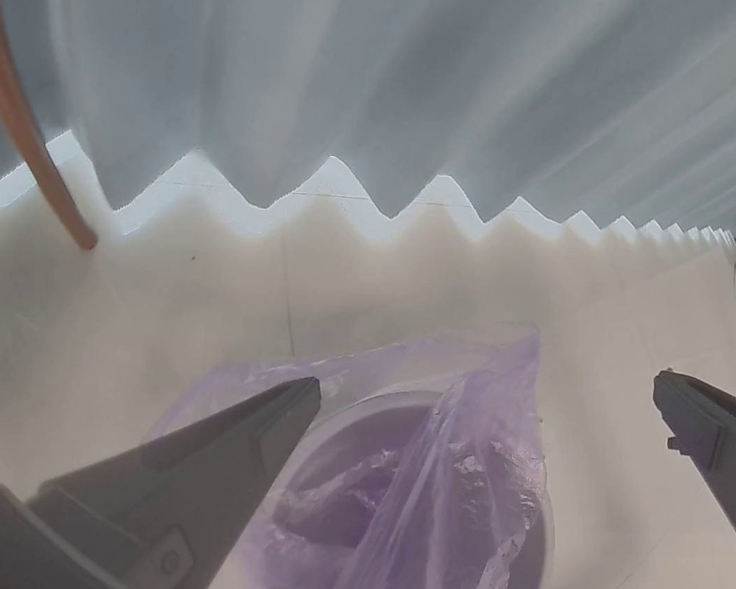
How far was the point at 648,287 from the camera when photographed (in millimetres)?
837

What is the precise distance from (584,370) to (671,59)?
0.61 meters

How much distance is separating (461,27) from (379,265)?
372 mm

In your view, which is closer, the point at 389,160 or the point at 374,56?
the point at 374,56

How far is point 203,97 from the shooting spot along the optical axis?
383 millimetres

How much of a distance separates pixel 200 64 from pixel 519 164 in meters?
0.47

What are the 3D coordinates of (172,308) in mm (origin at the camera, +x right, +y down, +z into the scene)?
(-245, 25, 456)

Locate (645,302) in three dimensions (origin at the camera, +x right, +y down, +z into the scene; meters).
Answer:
(0.748, 0.061, 0.810)

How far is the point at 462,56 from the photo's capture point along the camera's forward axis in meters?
0.32

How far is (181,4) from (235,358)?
0.39 metres

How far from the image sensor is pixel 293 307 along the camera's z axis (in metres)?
0.51

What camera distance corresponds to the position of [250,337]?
1.572 feet

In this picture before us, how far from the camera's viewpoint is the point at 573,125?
16.15 inches

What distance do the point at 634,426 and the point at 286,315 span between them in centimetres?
74.1

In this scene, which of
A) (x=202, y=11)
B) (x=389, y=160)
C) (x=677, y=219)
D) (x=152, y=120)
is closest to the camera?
(x=202, y=11)

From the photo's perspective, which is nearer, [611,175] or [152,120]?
[152,120]

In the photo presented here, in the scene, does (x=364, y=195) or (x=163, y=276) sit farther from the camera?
(x=364, y=195)

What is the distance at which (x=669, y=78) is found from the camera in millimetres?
281

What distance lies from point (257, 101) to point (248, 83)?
0.069 ft

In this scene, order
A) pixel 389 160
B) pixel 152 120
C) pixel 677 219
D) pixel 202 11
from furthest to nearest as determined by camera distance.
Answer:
pixel 677 219 > pixel 389 160 > pixel 152 120 > pixel 202 11

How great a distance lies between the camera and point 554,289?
2.368 ft

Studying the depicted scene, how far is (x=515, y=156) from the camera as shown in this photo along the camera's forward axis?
0.51 m

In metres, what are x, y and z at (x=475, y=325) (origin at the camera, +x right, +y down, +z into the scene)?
(0.182, 0.058, 0.618)
